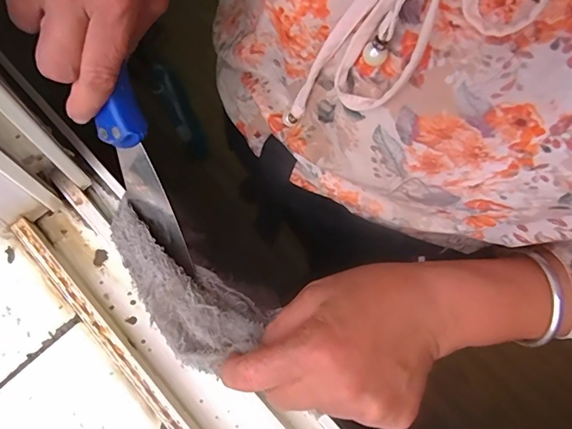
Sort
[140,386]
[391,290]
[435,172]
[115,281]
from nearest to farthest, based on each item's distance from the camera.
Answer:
[435,172]
[391,290]
[140,386]
[115,281]

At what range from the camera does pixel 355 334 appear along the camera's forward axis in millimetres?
236

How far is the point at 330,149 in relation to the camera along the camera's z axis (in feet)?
0.91

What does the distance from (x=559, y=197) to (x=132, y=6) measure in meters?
0.23

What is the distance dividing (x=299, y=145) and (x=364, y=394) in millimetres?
155

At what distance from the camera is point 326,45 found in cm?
22.1

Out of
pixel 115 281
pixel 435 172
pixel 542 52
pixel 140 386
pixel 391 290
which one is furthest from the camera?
pixel 115 281

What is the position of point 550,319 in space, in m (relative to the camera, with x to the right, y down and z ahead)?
(0.162, 0.064, 0.272)

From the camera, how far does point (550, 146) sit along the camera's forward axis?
191 mm

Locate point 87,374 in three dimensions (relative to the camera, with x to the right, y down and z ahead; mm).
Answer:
(-138, 111, 309)

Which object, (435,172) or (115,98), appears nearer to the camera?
(435,172)

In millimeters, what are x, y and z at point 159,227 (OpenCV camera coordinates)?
(-87, 9, 303)

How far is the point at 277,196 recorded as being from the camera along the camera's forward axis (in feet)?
1.34

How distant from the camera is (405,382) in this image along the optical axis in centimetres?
24.4

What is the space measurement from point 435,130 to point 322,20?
0.08m

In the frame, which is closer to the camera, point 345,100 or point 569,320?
point 345,100

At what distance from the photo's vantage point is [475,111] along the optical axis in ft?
0.65

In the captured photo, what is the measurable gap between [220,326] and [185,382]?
2.31 inches

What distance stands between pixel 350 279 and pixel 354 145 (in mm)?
78

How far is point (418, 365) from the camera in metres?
0.25

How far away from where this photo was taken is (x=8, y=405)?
0.30 metres

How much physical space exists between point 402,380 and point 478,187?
112 mm

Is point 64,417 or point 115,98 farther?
point 64,417
